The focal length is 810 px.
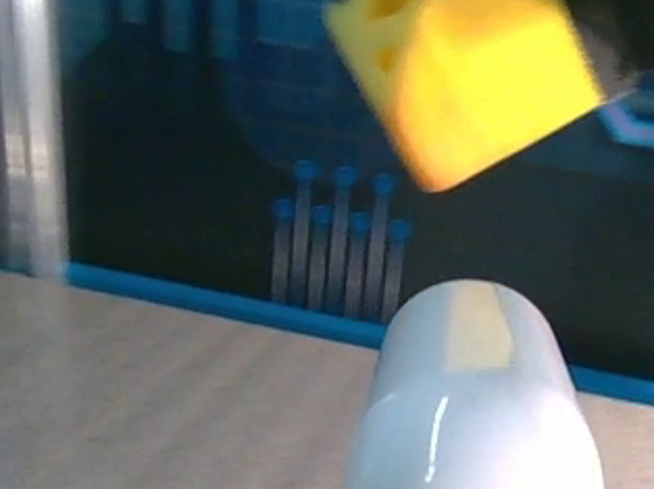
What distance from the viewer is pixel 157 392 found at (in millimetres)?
610

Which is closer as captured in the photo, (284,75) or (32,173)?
(284,75)

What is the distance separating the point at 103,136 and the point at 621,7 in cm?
69.9

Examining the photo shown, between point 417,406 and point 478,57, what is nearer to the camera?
point 417,406

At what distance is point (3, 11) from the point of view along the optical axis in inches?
30.23

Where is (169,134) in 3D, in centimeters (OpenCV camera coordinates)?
(-14.0, -10.0, 78.4)

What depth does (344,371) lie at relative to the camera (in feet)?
2.148

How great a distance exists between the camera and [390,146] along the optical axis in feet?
2.329

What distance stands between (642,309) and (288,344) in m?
0.305

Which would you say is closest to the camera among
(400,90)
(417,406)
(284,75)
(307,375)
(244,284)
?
(417,406)

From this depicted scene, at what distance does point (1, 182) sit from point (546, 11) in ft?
2.454

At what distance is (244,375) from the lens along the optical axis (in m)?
0.640

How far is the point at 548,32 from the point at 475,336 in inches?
3.60

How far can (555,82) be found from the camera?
0.148 metres

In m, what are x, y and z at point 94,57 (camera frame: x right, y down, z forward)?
(-0.206, -0.168, 0.788)

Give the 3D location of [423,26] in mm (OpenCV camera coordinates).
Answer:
(15, -32, 122)

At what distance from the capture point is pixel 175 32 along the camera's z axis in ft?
2.469

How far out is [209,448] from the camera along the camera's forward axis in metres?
0.544

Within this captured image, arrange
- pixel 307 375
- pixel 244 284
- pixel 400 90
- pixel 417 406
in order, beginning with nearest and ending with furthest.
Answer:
pixel 417 406, pixel 400 90, pixel 307 375, pixel 244 284

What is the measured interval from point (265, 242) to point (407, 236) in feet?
0.454

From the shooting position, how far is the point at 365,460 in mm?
61

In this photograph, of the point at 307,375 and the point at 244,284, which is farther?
the point at 244,284
